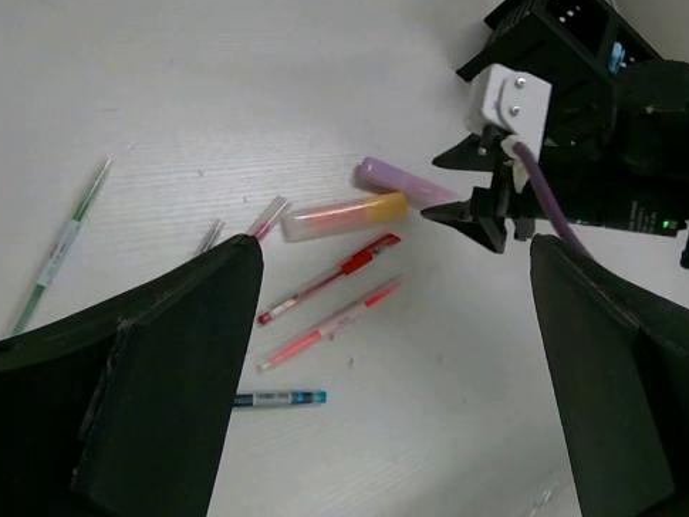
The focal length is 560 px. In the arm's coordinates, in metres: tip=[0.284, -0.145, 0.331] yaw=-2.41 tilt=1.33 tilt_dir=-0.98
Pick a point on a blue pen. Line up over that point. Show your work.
Blue pen: at (277, 402)
Going straight down, the gripper lands at: (186, 356)
Offset right in the picture ≈ 0.071 m
Offset up in the picture ≈ -0.030 m
Picture right, in the arm's axes = (cos(yaw), sin(yaw)) = (cos(-2.41), sin(-2.41)) = (-0.744, -0.668)
Picture up, in the arm's axes = (-sin(yaw), cos(yaw)) = (0.668, -0.744)
Move = offset right × picture right + offset up × picture up = 0.071 × (-0.744, -0.668) + (-0.030) × (0.668, -0.744) = (-0.073, -0.025) m
New position = tip + move = (0.284, -0.145) + (-0.073, -0.025) = (0.211, -0.170) m
Distance to move = √((-0.073)² + (-0.025)²) = 0.077 m
Already lined up (within 0.02 m)? 0.077 ≥ 0.02, so no
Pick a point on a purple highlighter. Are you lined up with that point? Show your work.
Purple highlighter: at (375, 172)
Going straight down, the gripper lands at: (186, 356)
Offset right in the picture ≈ 0.141 m
Offset up in the picture ≈ 0.172 m
Picture right, in the arm's axes = (cos(yaw), sin(yaw)) = (cos(-2.41), sin(-2.41)) = (-0.744, -0.668)
Picture up, in the arm's axes = (-sin(yaw), cos(yaw)) = (0.668, -0.744)
Move = offset right × picture right + offset up × picture up = 0.141 × (-0.744, -0.668) + 0.172 × (0.668, -0.744) = (0.010, -0.222) m
New position = tip + move = (0.284, -0.145) + (0.010, -0.222) = (0.294, -0.367) m
Distance to move = √(0.010² + (-0.222)²) = 0.222 m
Lined up (within 0.02 m)? 0.222 ≥ 0.02, so no
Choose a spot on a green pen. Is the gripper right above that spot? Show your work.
Green pen: at (47, 274)
Going straight down, the gripper lands at: (186, 356)
Offset right in the picture ≈ -0.097 m
Offset up in the picture ≈ 0.047 m
Picture right, in the arm's axes = (cos(yaw), sin(yaw)) = (cos(-2.41), sin(-2.41)) = (-0.744, -0.668)
Picture up, in the arm's axes = (-sin(yaw), cos(yaw)) = (0.668, -0.744)
Move = offset right × picture right + offset up × picture up = -0.097 × (-0.744, -0.668) + 0.047 × (0.668, -0.744) = (0.104, 0.030) m
New position = tip + move = (0.284, -0.145) + (0.104, 0.030) = (0.388, -0.115) m
Distance to move = √(0.104² + 0.030²) = 0.108 m
Lined up (within 0.02 m)? 0.108 ≥ 0.02, so no
